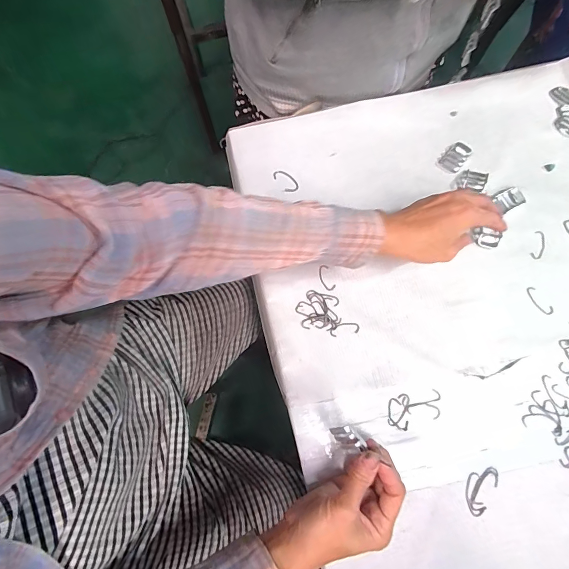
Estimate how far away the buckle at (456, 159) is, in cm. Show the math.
Opposite edges: (465, 144), (444, 171)
Actual span ~ 4.4 cm
Span in the image = sqrt((465 - 444)**2 + (171 - 144)**2) = 34 px
Focal length ~ 360 px
Depth = focal length * actual span / span in the image = 360 * 4.4 / 34 = 46.6 cm
